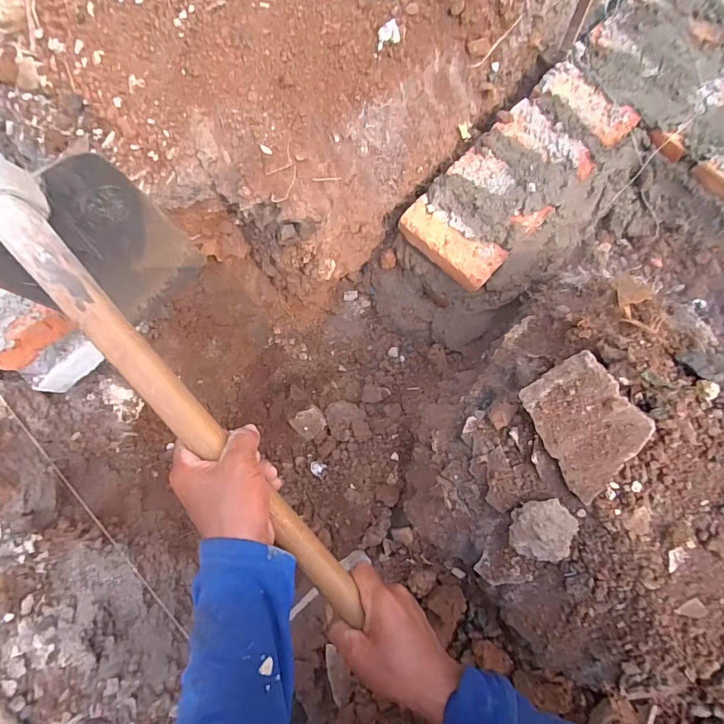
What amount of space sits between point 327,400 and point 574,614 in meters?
0.48

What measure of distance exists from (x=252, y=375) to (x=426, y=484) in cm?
41.8

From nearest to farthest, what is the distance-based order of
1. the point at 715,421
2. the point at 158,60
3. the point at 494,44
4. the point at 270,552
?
the point at 270,552, the point at 715,421, the point at 158,60, the point at 494,44

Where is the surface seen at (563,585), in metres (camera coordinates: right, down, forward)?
(0.230, 0.255, 0.490)

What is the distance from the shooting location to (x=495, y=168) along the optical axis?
0.67 m

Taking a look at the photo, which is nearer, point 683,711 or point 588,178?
point 683,711

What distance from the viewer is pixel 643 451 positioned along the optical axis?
17.24 inches

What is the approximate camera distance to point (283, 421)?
775mm

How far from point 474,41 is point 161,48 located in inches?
17.25

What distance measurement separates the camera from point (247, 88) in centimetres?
55.2

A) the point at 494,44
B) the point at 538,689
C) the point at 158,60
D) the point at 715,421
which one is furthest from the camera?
the point at 494,44

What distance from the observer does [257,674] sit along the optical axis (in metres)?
0.32

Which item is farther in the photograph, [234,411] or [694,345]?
[234,411]

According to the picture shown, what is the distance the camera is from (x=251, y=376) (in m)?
0.86

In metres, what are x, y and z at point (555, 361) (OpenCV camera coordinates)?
(0.232, -0.001, 0.515)

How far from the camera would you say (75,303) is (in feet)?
1.17

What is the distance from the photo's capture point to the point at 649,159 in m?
0.71

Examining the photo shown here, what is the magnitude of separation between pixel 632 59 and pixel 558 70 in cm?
13.0

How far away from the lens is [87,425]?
77.1 cm

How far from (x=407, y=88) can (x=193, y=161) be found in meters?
0.32

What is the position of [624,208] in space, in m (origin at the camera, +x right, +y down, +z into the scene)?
(0.446, -0.260, 0.729)

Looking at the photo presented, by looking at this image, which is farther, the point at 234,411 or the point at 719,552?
the point at 234,411

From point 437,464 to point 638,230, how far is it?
543 millimetres
